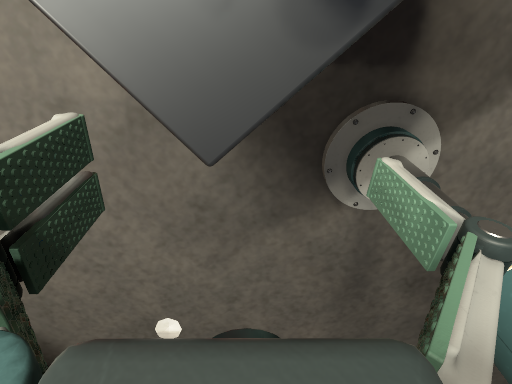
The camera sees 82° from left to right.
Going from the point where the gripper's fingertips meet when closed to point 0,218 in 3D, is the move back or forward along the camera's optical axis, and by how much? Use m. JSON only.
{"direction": "back", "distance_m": 0.070}

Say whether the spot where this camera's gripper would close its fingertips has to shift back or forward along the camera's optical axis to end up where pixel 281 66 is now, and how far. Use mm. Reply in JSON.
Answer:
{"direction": "forward", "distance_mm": 211}

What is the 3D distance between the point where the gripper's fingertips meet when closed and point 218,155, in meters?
0.276

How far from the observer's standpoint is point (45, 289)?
5.877 ft

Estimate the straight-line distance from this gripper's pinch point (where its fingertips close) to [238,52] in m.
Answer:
0.261

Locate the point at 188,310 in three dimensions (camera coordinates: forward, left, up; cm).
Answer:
(194.3, 44.9, -78.9)

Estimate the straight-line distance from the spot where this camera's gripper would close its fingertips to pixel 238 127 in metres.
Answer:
0.262

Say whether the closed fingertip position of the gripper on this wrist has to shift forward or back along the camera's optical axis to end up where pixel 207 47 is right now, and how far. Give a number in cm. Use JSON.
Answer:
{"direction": "forward", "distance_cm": 19.6}

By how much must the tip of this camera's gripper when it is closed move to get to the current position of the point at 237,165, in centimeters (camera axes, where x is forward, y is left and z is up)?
(126.2, 8.0, 11.8)

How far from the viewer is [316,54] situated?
380 mm

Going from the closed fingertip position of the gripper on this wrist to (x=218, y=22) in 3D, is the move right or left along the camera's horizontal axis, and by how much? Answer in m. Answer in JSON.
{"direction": "left", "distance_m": 0.035}

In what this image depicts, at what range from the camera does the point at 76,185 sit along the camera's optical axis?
0.155m

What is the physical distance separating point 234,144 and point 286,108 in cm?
93.8

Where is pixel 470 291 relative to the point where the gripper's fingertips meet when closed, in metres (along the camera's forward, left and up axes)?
(-0.089, -0.074, -0.041)

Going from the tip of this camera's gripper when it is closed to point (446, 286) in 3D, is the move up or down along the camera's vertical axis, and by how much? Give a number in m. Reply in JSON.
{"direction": "down", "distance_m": 0.041}

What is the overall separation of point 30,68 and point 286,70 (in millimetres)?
1288

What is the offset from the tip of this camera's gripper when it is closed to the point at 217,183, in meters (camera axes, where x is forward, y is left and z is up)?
(1.306, 0.185, 0.031)

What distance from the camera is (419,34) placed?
118.5 centimetres

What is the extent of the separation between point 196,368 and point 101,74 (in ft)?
4.702

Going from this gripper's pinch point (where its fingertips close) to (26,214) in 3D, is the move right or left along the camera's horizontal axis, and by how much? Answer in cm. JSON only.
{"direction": "left", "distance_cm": 8.1}
